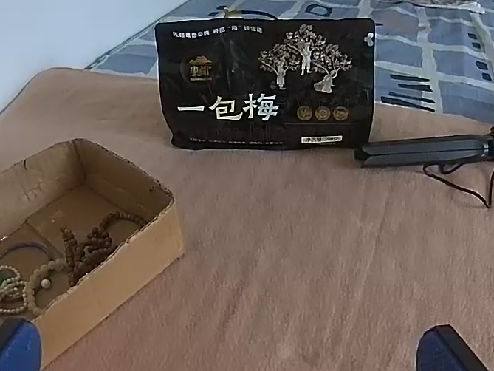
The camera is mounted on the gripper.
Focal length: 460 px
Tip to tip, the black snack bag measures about 23.5 centimetres.
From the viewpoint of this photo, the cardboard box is 46.8 centimetres away.
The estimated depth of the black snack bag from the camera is 48.5 centimetres.
